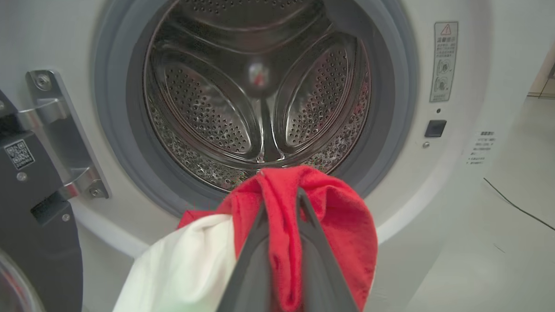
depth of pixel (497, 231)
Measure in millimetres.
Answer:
Pixel (497, 231) sits about 710 mm away.
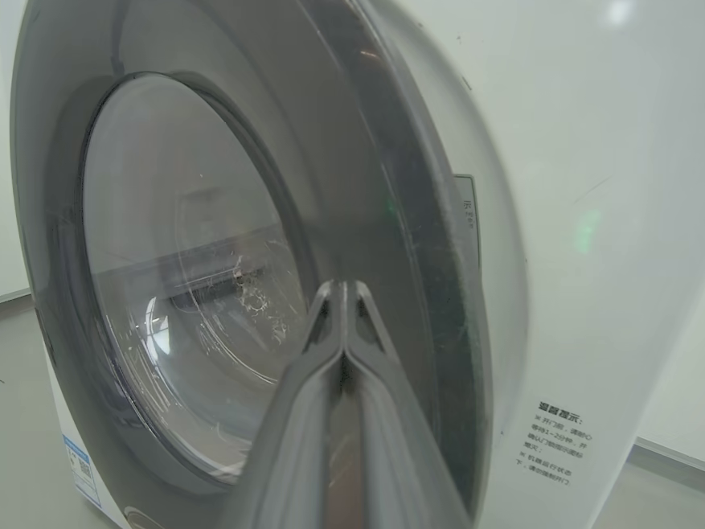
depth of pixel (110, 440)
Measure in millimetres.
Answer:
Pixel (110, 440) sits about 347 mm away.
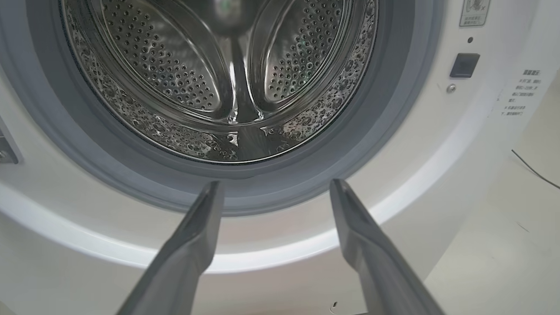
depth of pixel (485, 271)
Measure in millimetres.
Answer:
Pixel (485, 271) sits about 593 mm away.
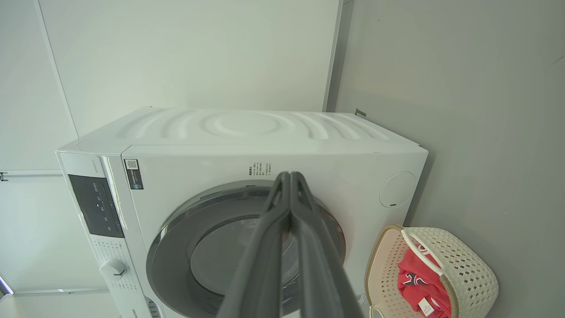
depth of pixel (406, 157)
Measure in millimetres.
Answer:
Pixel (406, 157) sits about 387 mm away.
